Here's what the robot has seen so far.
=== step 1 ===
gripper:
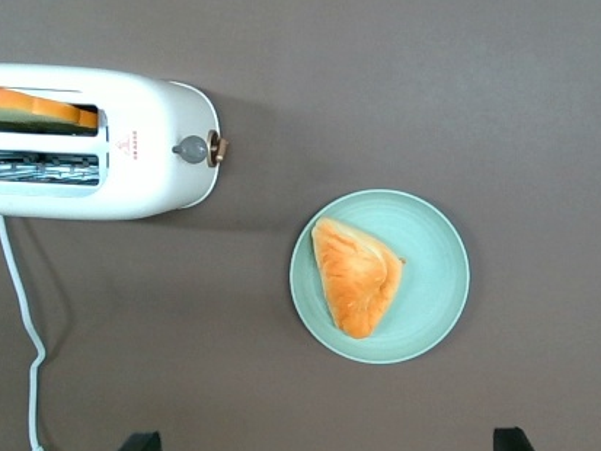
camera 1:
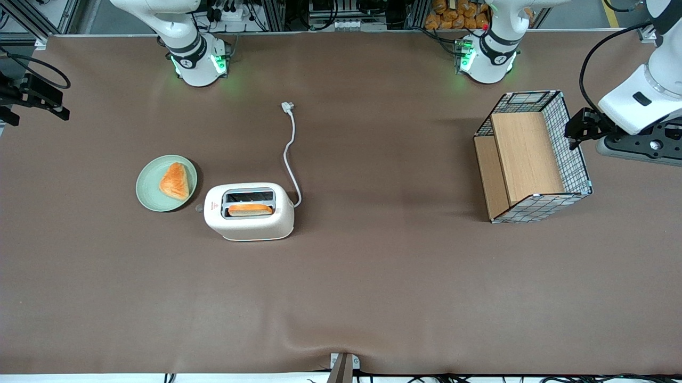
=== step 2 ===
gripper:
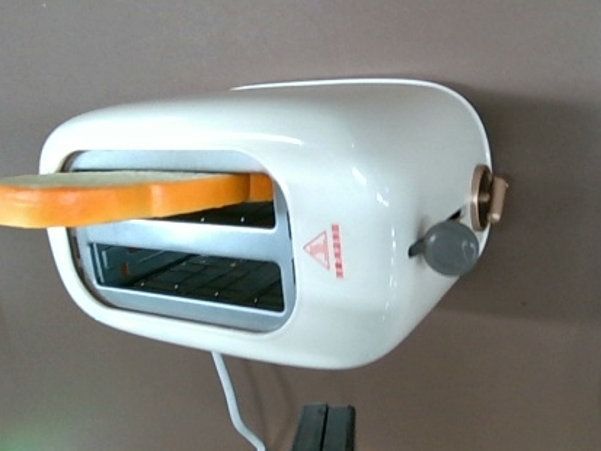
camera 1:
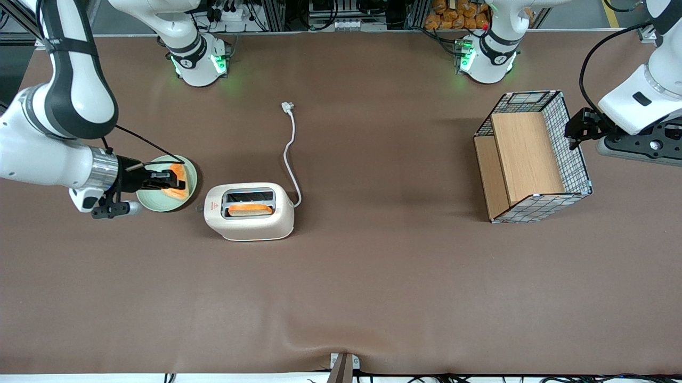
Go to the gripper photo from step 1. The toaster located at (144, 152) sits 46.9 cm from the camera.
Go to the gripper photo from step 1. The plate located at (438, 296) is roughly 20.2 cm across.
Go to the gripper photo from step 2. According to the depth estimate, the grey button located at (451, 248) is 23.6 cm from the camera.
